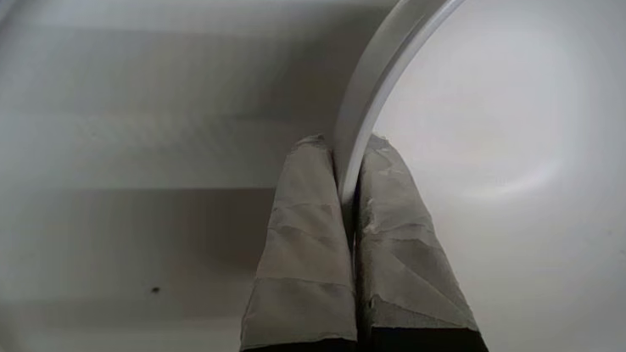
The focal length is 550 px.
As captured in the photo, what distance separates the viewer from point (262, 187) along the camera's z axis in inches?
8.27

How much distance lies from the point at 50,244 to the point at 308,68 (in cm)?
11.3

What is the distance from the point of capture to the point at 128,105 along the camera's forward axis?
0.614 feet

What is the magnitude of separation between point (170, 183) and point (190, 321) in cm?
5.9

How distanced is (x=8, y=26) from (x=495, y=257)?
174 millimetres

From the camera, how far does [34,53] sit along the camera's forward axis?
0.17 m

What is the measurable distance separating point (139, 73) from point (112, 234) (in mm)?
60

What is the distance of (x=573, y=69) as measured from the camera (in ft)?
0.54

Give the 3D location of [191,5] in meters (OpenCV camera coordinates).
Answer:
(-0.041, -0.057, 0.183)

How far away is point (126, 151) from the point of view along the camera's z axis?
0.631 feet

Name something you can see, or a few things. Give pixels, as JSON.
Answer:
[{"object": "white bowl", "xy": [588, 133]}]

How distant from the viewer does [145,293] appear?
211 mm

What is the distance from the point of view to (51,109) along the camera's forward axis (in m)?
0.18

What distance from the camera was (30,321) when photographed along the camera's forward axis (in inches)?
7.85

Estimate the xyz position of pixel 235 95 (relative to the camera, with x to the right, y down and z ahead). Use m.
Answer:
(-0.028, -0.029, 0.197)
